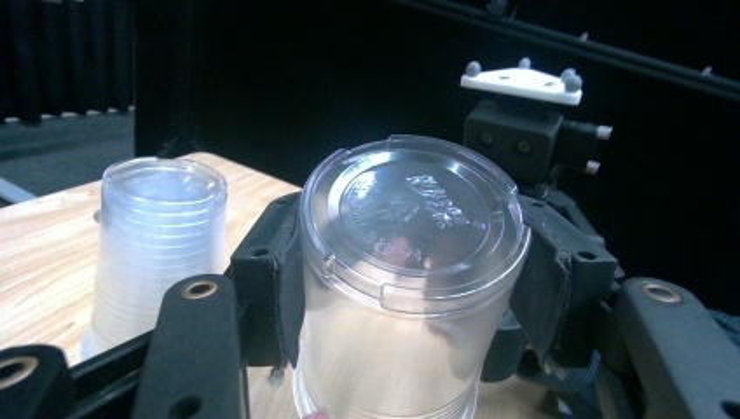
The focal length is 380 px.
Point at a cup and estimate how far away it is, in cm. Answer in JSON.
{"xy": [414, 231], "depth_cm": 8.4}
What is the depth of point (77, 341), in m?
0.289
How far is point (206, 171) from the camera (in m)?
0.183
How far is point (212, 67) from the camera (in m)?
1.204
